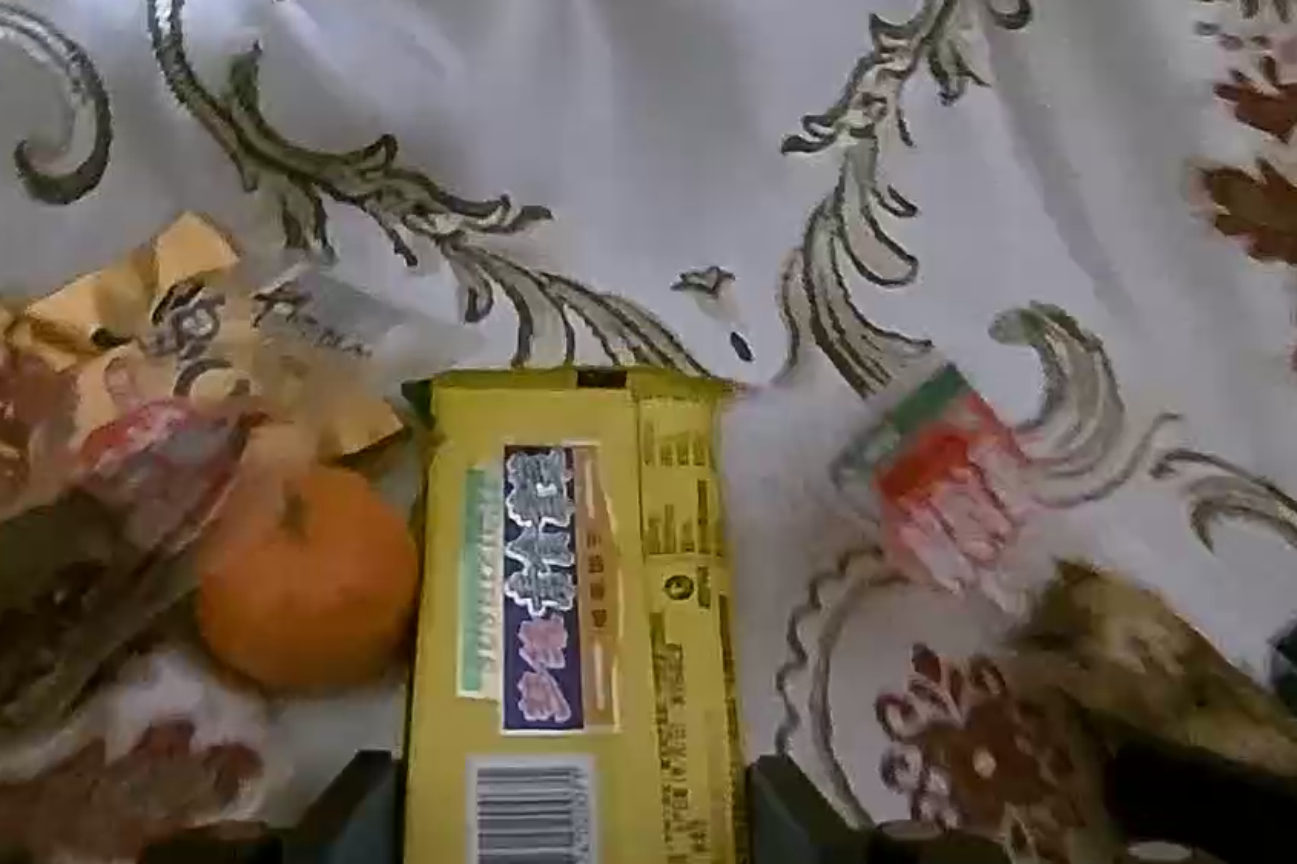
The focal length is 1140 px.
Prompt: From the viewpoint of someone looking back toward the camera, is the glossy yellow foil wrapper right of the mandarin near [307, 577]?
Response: no

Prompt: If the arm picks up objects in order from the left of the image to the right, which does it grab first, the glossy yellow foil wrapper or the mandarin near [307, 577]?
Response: the mandarin

